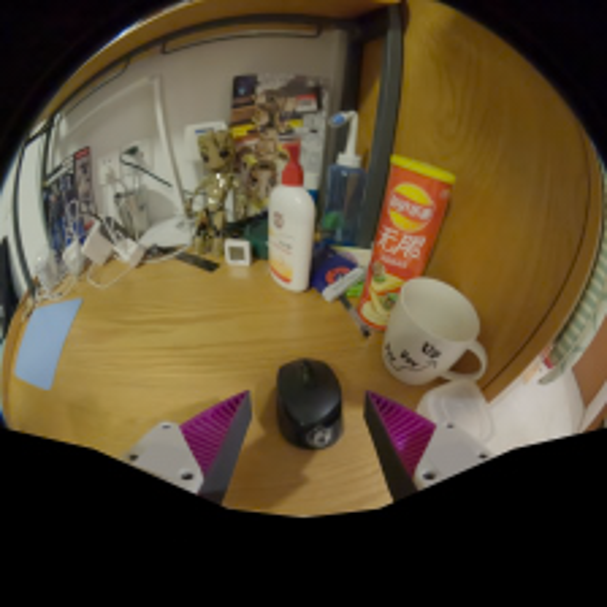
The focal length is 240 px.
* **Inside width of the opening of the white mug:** 8.6 cm
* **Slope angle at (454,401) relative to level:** 9 degrees
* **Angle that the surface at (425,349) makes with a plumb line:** 3 degrees
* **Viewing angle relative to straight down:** 48 degrees
